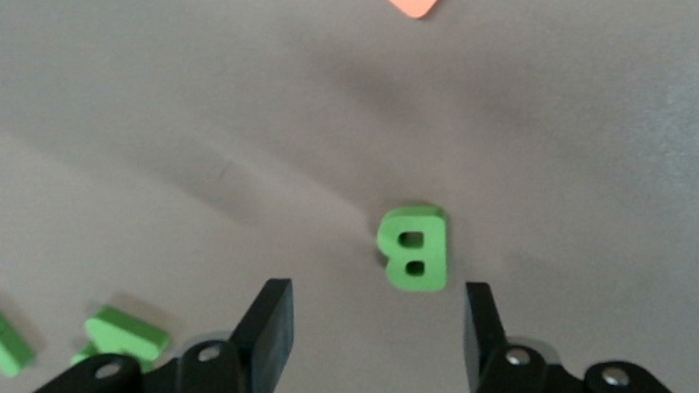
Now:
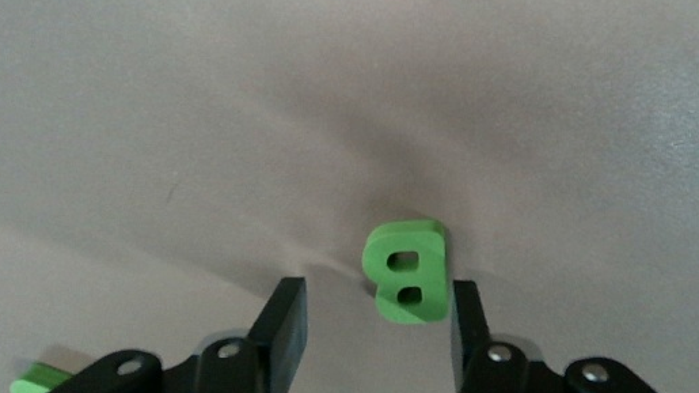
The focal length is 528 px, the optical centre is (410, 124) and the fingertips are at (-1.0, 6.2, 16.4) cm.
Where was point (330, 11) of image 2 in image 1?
[361, 33]
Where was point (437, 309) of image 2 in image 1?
[438, 280]
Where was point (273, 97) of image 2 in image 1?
[311, 99]
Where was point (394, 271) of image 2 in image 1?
[403, 247]
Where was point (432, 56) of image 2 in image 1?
[444, 72]
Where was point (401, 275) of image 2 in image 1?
[408, 251]
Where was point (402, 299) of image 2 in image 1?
[408, 270]
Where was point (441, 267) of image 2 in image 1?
[443, 246]
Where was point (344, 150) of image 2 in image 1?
[366, 145]
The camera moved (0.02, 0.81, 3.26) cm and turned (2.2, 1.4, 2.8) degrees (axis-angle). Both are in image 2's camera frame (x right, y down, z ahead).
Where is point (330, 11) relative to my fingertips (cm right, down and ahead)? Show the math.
Same point in image 1: (361, 33)
Lens distortion: small
Without the rotation = (361, 33) rotated by (-2.2, -1.4, -2.8) degrees = (344, 56)
Disparity in y = 56 - 11 = 45 px
Pixels from centre = 56 - 124 = -68 px
Depth = (focal length * move down - pixels from centre * move ahead) / disparity = (528 * 0.81 - (-68) * 3.26) / 45 = (427.68 - (-221.68)) / 45 = 649.36 / 45 = 14.4 cm
Right of the camera = (x - centre x) * depth / focal length = (330 - 410) * 14.4 / 528 = -2.2 cm
Down from the camera = (y - centre y) * depth / focal length = (11 - 124) * 14.4 / 528 = -3.1 cm
From the fingertips = (right, down, depth) - fingertips = (-2.2, -3.1, 14.4) - (-1.0, 6.2, 16.4) = (-1.2, -9.3, -2.0) cm
Is that point where the fingertips would close? no
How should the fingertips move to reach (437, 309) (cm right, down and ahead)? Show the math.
Same point in image 1: (438, 280)
Lens distortion: small
Without the rotation = (438, 280) rotated by (-2.2, -1.4, -2.8) degrees = (434, 301)
Disparity in y = 301 - 309 = -8 px, too small to triangulate
Estimated depth ≈ 16.3 cm
Right of the camera = (x - centre x) * depth / focal length = (437 - 410) * 16.3 / 528 = 0.8 cm
Down from the camera = (y - centre y) * depth / focal length = (309 - 124) * 16.3 / 528 = 5.7 cm
From the fingertips = (right, down, depth) - fingertips = (0.8, 5.7, 16.3) - (-1.0, 6.2, 16.4) = (1.8, -0.5, -0.1) cm
Is that point where the fingertips would close? yes
